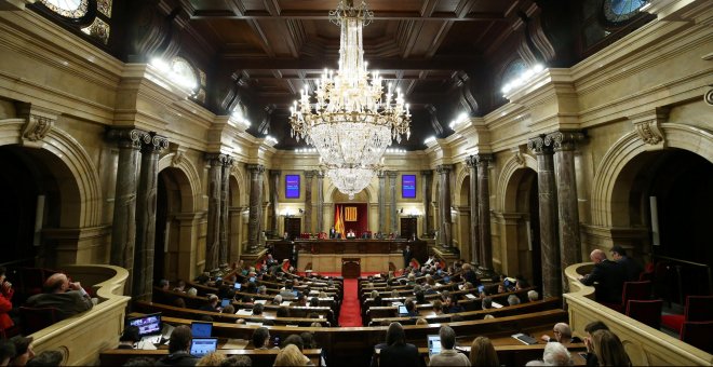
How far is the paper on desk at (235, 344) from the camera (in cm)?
474.4
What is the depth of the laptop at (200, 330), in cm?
464.8
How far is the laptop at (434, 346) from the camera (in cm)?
403.9
